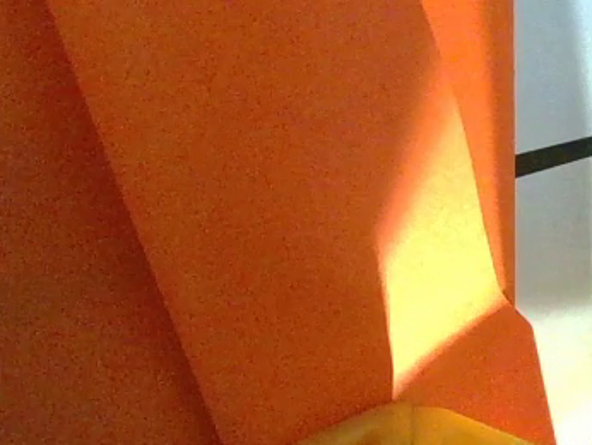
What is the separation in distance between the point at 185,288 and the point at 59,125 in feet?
0.065

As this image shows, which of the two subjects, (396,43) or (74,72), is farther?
(396,43)

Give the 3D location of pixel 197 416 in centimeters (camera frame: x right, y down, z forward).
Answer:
(-1.1, 2.1, 7.8)

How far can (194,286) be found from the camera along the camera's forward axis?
72 millimetres

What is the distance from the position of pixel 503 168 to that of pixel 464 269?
0.77 inches

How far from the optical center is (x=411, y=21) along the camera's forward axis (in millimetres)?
85

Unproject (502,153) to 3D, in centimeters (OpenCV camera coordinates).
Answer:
(3.3, -1.1, 10.4)

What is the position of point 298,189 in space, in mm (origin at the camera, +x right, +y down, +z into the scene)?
(0, -4, 79)

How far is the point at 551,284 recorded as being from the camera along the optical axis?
123mm

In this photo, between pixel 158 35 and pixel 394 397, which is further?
pixel 394 397

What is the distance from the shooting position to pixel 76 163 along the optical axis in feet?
0.217

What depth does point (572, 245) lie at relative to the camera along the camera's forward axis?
126mm

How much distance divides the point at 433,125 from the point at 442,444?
4.1 centimetres

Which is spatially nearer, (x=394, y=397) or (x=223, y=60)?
(x=223, y=60)

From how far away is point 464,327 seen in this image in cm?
9.9

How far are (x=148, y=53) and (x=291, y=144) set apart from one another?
0.019 meters

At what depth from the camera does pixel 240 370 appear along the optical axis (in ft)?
0.250

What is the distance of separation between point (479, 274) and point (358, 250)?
2.6 centimetres

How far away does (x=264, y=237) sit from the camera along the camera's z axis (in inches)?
3.01

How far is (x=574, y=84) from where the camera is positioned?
0.393 ft
